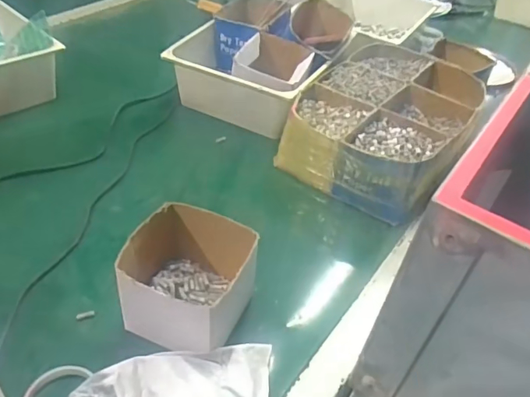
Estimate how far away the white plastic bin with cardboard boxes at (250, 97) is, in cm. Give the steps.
Edges: (161, 53), (293, 103)
True span ≈ 28.5 cm
Span in pixels = √((293 - 161)² + (103 - 53)²) = 141 px
Focal length ≈ 500 px
Depth = focal length · true span / span in pixels = 500 · 28.5 / 141 = 101.1 cm
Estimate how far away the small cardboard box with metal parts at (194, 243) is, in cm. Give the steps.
Edges: (184, 203), (184, 350)
True span ≈ 18.4 cm
Span in pixels = 350 - 203 = 147 px
Depth = focal length · true span / span in pixels = 500 · 18.4 / 147 = 62.6 cm
